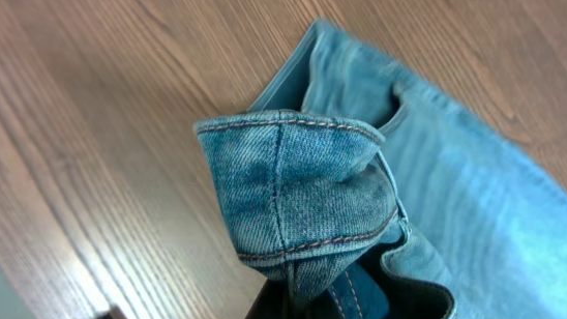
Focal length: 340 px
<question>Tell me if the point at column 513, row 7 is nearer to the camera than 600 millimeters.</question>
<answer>Yes.</answer>
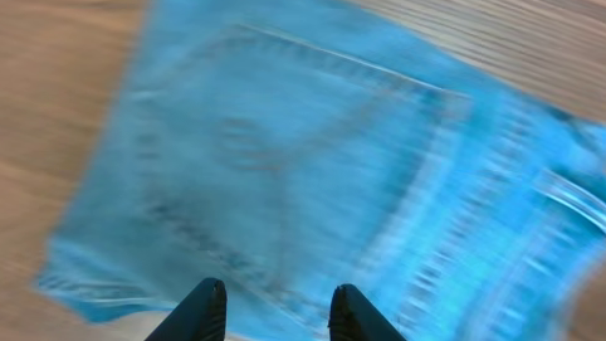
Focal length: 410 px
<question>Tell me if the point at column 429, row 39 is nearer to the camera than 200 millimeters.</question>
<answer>No.</answer>
